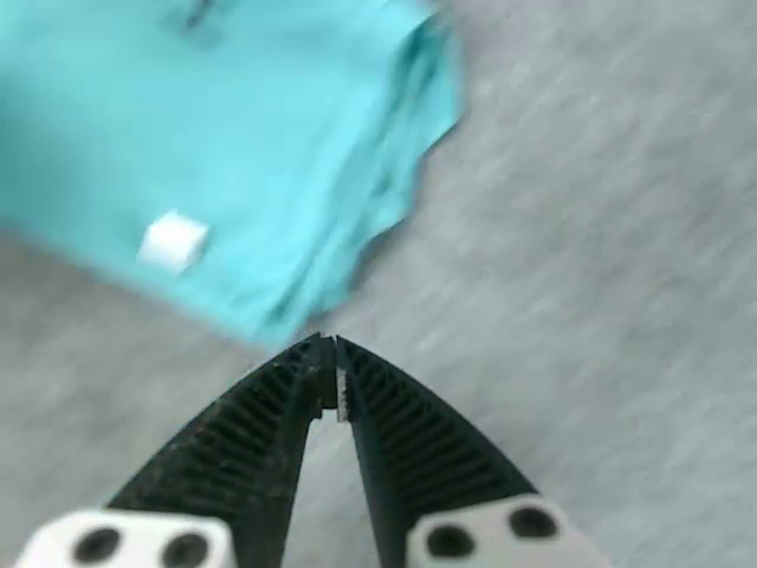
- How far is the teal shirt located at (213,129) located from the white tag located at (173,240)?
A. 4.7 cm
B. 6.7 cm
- A.
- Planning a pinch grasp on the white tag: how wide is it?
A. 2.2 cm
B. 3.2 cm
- A.
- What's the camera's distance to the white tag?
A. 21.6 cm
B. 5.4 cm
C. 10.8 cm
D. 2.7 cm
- A.
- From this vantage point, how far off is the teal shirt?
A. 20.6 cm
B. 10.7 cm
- A.
